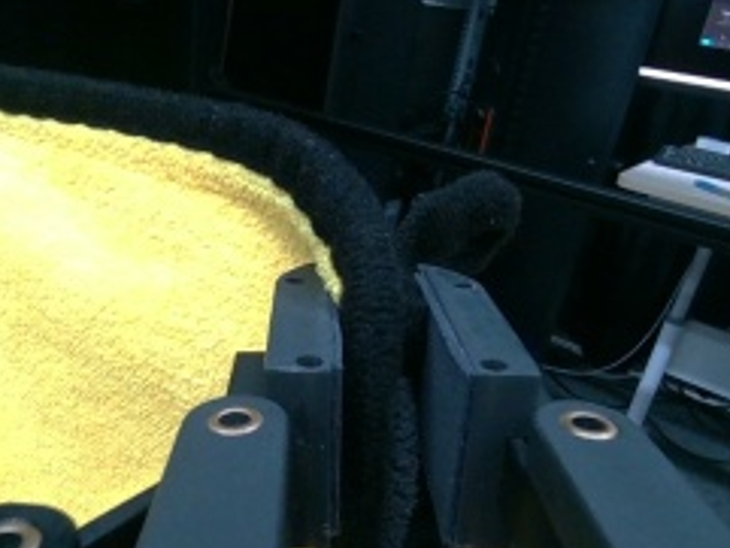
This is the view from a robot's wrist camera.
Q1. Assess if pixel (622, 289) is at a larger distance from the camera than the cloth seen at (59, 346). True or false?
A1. True.

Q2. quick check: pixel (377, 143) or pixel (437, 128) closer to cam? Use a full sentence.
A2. Checking pixel (377, 143) against pixel (437, 128), the one with less depth is pixel (377, 143).

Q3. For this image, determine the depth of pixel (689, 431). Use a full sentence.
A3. Pixel (689, 431) lies at roughly 1.81 m from the camera.

